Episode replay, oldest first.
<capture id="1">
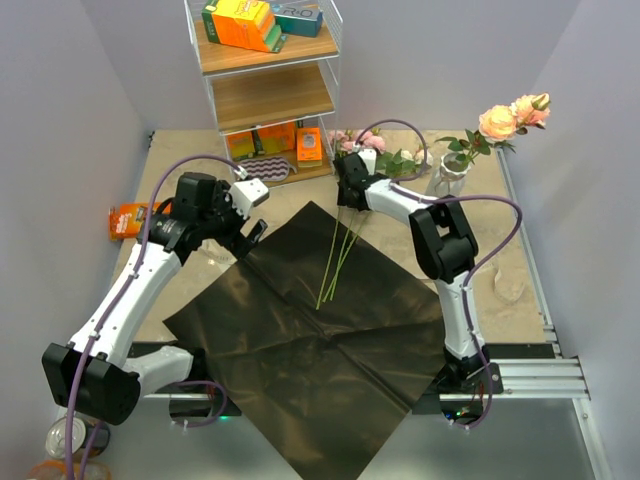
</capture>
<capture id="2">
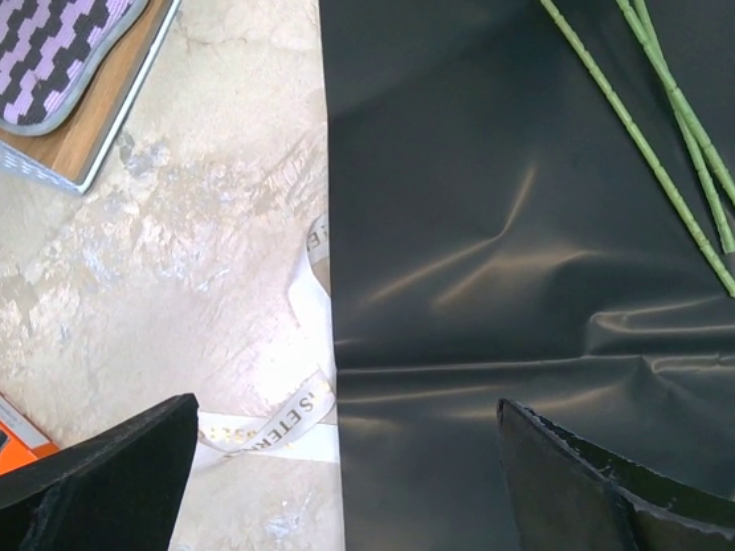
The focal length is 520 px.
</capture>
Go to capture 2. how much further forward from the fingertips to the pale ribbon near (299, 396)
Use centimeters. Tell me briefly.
About 11.0 cm, forward only.
